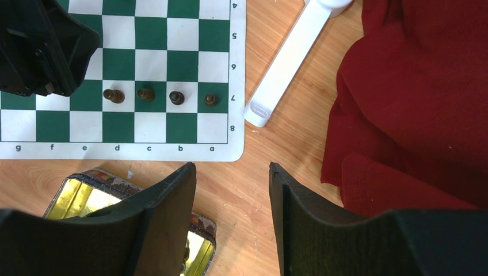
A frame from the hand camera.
teleop check: sideways distance from claw to the board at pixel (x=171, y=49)? Answer in a sentence. Answer: The left/right displacement of the board relative to the tool tip is 7.8 cm to the left.
Measure the sideways offset of the dark brown pawn at pixel (x=112, y=94) from the jaws. Answer in a sentence. Answer: Taken left-right from the claw, the dark brown pawn at pixel (x=112, y=94) is located 13.5 cm to the left.
left or right of the gripper, the red garment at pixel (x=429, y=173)? Answer in a sentence. Answer: To center on the red garment, the arm must translate right.
how much further forward from fingertips to the board
Answer in a sentence. Answer: The approach depth from the fingertips to the board is about 18.7 cm.
